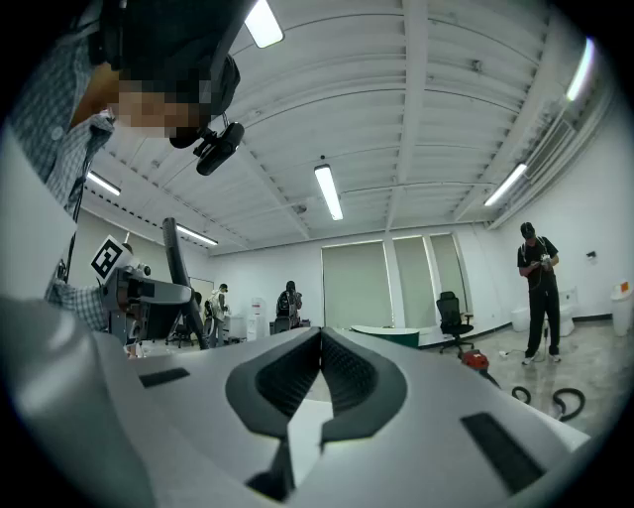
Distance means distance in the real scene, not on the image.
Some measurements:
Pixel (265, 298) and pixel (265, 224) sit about 1.93 m from each other.
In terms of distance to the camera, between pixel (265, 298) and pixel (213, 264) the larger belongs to pixel (213, 264).
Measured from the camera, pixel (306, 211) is 3.03 m away.
